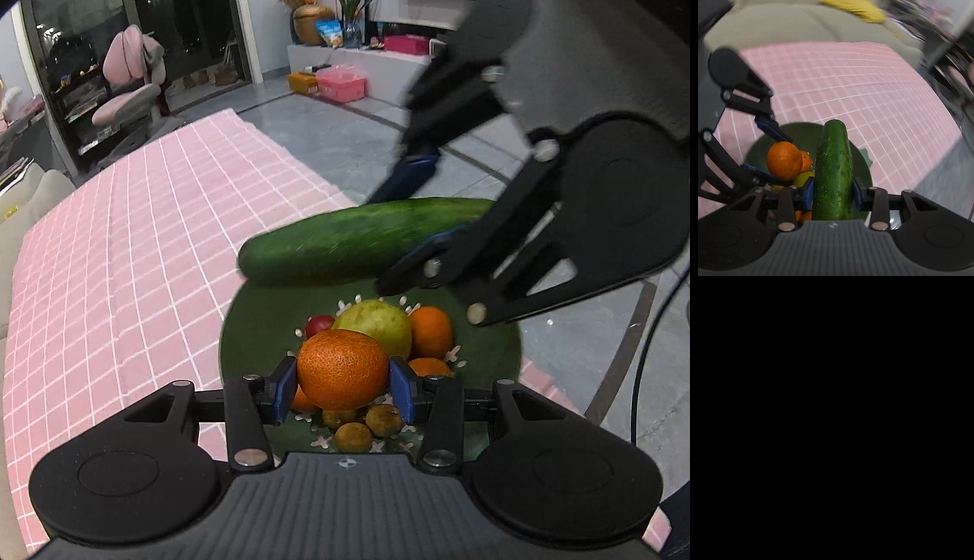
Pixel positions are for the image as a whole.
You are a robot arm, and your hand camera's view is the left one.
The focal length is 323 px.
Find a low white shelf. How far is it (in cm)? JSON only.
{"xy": [367, 60], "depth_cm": 158.6}
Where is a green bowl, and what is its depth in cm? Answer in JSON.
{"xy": [258, 327], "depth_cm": 23.6}
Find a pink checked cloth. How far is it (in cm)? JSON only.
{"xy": [129, 257], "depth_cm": 37.7}
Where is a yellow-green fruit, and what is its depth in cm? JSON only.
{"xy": [379, 321], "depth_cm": 21.4}
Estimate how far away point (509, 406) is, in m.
0.077
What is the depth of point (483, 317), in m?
0.094
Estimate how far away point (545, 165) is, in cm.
7.1
